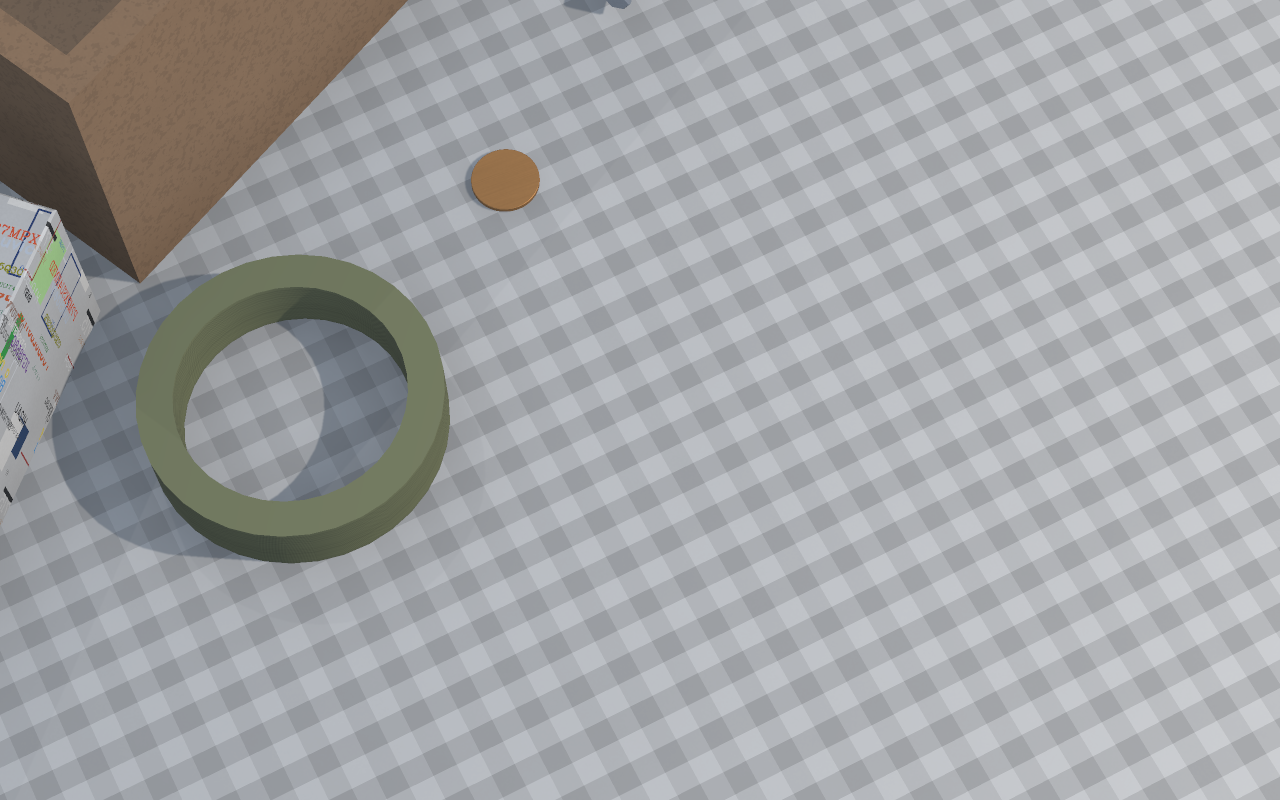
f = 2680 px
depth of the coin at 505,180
0.92 metres
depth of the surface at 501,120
0.93 metres
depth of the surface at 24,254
0.83 metres
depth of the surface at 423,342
0.87 metres
